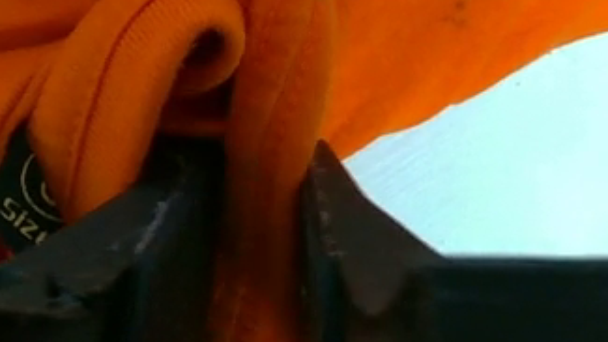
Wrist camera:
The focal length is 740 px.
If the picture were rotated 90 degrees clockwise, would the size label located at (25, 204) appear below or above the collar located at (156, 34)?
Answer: Above.
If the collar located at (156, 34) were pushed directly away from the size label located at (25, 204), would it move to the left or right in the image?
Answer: Right.
